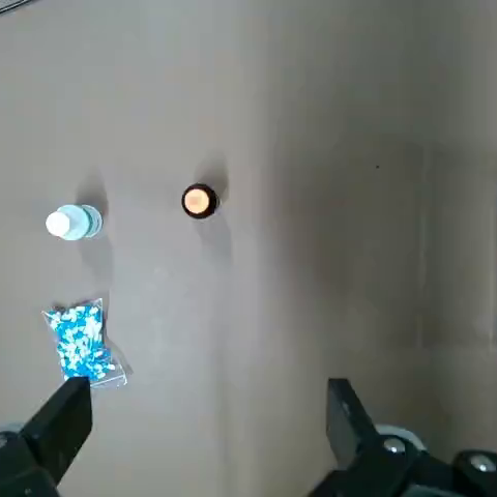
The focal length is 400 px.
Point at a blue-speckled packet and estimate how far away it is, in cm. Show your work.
Pixel: (78, 325)
Edges: (72, 306), (98, 386)
Span in the image = √((98 − 72)² + (386 − 306)²) = 84 px
Physical span ≈ 12.7 cm
Distance = focal length × physical span ÷ span in the image = 400 × 12.7 ÷ 84 = 60.5 cm
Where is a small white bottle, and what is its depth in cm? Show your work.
Pixel: (72, 223)
Edges: (74, 205), (74, 239)
Span in the image = 239 − 205 = 34 px
Physical span ≈ 4.3 cm
Distance = focal length × physical span ÷ span in the image = 400 × 4.3 ÷ 34 = 50.6 cm
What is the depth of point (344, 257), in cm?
58.2
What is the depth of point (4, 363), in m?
0.601
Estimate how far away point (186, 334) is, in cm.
59.6
